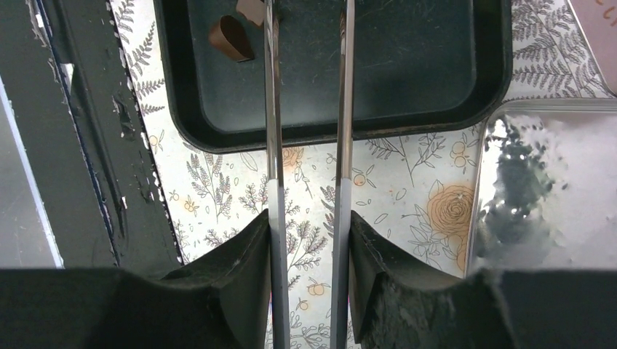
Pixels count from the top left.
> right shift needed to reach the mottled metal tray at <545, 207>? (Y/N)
Y
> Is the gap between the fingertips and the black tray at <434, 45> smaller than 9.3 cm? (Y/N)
N
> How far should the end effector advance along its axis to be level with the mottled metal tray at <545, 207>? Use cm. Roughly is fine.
5
